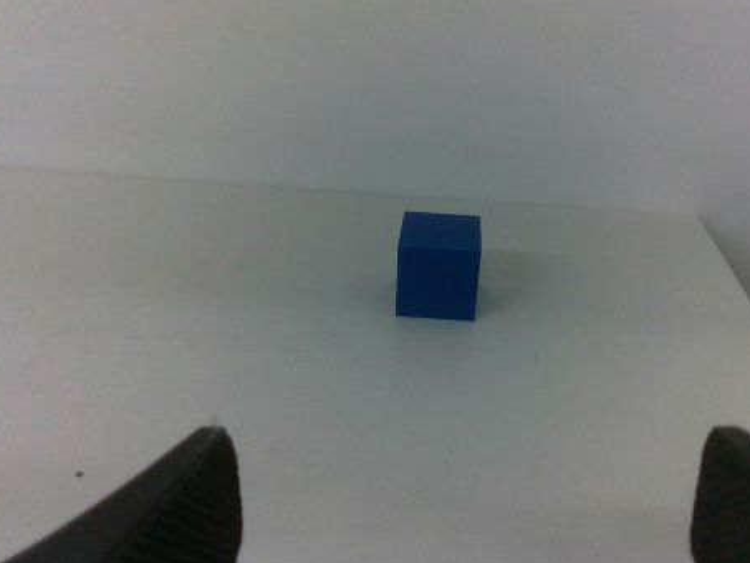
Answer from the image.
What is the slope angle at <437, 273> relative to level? 87 degrees
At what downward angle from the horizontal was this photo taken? 29 degrees
